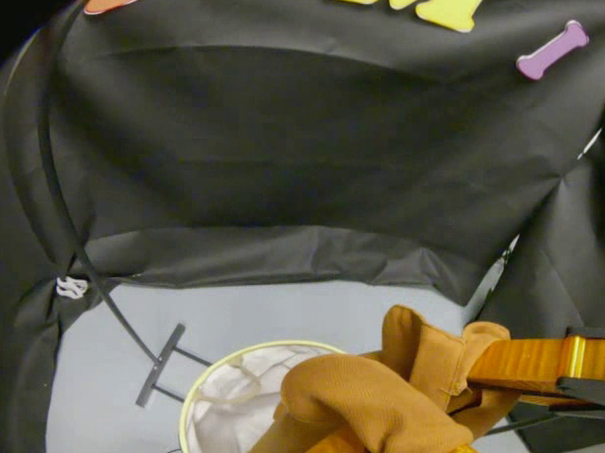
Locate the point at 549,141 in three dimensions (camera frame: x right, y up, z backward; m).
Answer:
(0.600, 0.290, -0.605)

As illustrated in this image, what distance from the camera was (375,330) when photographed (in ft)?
3.02

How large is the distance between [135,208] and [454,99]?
2.779 feet

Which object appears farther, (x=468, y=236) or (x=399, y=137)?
(x=468, y=236)

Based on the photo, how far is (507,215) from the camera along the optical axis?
2.557 feet

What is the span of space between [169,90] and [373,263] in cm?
81.9

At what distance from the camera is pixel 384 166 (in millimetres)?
738

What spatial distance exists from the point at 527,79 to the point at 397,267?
2.508ft

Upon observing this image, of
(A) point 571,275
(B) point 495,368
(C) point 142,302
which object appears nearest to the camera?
(B) point 495,368

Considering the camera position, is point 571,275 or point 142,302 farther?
point 142,302

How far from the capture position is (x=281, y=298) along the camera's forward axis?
97.8cm

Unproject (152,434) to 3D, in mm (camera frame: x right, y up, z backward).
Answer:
(-452, -561, -589)

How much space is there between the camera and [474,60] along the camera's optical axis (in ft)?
1.64

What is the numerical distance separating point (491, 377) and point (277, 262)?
868 millimetres

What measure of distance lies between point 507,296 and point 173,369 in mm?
1098

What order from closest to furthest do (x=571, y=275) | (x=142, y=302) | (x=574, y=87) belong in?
(x=574, y=87), (x=571, y=275), (x=142, y=302)

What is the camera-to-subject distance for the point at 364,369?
0.12 metres

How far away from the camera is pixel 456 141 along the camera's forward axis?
0.66m

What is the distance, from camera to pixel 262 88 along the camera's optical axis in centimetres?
58.8

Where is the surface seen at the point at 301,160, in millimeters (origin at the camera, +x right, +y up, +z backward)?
(-9, 176, -733)

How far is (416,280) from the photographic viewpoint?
1.01 m

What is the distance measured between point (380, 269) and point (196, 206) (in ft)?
2.02

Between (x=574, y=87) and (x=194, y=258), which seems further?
(x=194, y=258)
